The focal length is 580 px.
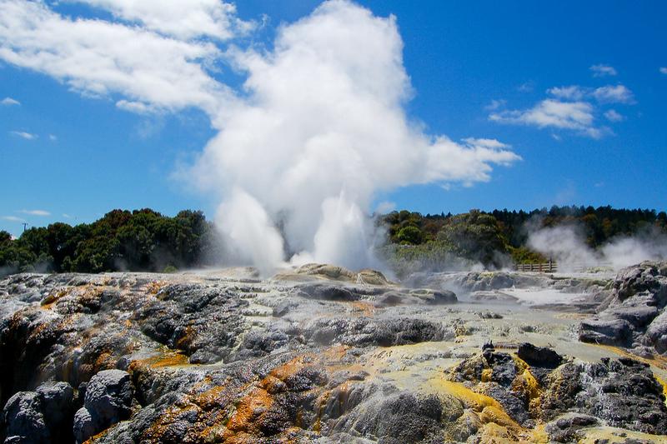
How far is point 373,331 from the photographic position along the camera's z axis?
10.5 meters

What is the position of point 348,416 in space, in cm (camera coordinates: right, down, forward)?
(19, 255, 764)

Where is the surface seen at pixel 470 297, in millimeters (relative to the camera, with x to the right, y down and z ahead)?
(4405, 2437, 18719)

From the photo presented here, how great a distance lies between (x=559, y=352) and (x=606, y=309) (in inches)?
173

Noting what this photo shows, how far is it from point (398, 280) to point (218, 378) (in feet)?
69.9

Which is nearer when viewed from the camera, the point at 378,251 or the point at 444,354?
the point at 444,354

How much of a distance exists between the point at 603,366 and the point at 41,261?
33851mm

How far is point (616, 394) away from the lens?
777cm

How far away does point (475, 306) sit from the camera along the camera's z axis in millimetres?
15328

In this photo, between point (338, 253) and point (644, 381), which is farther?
point (338, 253)

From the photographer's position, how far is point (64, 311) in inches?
576

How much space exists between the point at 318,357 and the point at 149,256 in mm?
27733

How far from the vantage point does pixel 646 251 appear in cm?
4662

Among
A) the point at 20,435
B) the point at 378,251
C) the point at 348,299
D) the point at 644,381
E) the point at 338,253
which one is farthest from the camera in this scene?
the point at 378,251

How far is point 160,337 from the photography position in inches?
494

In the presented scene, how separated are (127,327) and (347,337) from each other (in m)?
5.59

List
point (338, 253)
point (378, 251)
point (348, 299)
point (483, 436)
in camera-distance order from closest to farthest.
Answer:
point (483, 436) → point (348, 299) → point (338, 253) → point (378, 251)

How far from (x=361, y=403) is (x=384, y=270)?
23.6 m

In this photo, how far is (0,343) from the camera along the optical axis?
14.8 m

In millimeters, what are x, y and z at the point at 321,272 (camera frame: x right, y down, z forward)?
(-397, 1670, 19141)

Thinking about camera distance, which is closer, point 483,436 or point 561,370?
point 483,436

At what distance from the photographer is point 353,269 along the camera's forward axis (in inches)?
1077

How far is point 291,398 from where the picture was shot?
8.27m
